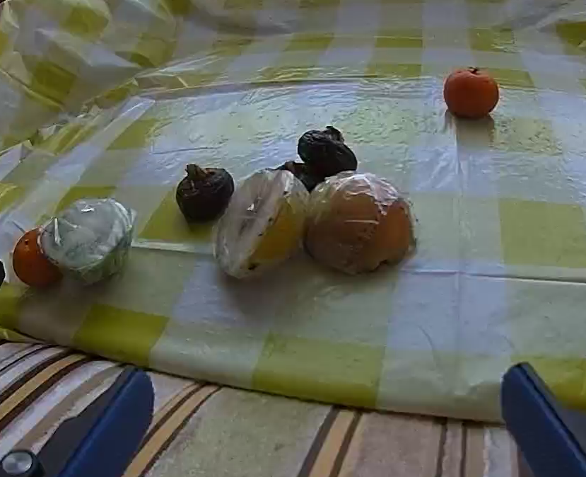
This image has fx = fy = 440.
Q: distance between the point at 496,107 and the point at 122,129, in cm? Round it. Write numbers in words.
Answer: thirty-six centimetres
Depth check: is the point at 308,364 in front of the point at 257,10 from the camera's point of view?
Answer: yes
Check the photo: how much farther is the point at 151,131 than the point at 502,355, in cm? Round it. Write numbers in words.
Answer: twenty-three centimetres
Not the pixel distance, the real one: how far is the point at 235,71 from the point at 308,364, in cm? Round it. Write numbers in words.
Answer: thirty-nine centimetres
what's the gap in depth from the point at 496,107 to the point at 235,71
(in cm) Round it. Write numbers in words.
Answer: fifteen centimetres
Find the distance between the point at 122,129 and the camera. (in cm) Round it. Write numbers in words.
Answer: forty-two centimetres
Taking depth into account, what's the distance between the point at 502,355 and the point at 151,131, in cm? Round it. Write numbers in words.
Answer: thirty-six centimetres
